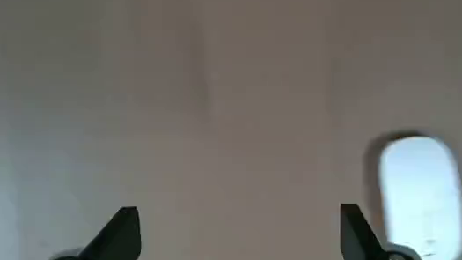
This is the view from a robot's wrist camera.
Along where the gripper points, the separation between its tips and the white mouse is 10.8 centimeters.
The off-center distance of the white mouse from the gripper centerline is 13.3 centimeters right.
